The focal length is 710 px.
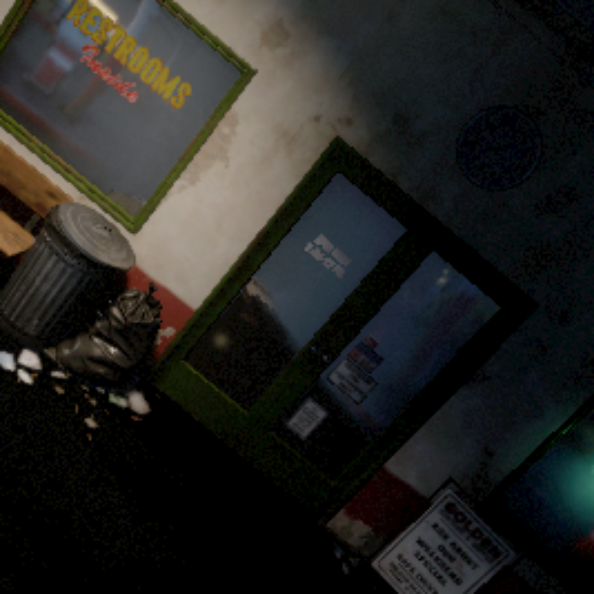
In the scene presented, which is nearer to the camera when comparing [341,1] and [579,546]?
[341,1]

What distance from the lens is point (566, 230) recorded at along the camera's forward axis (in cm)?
513

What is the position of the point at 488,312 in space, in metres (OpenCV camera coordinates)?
(1.46, 0.10, 5.46)

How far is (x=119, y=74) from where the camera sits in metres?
5.33

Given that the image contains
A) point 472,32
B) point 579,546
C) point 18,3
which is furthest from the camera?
point 579,546

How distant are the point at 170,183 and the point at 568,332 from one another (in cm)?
320

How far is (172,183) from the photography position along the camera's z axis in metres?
5.41

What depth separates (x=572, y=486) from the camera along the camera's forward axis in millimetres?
5683

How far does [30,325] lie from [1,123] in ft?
5.33

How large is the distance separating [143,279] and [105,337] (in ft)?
1.98

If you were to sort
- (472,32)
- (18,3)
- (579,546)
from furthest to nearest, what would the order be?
(579,546) > (18,3) > (472,32)

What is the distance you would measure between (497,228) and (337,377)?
1712mm

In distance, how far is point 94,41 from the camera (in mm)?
5288

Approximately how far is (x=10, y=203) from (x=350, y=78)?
9.38 feet

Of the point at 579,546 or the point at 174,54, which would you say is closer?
the point at 174,54

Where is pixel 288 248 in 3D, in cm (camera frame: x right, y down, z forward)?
(-7, -40, 554)

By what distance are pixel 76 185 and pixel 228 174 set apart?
1206 mm

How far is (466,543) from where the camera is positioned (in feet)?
17.8

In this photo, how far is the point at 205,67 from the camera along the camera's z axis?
5230 millimetres

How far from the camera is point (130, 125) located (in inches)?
213

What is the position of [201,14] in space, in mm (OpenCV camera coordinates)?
(-694, -2053, 5085)

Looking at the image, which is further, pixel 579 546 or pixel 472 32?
pixel 579 546

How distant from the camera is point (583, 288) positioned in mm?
5221
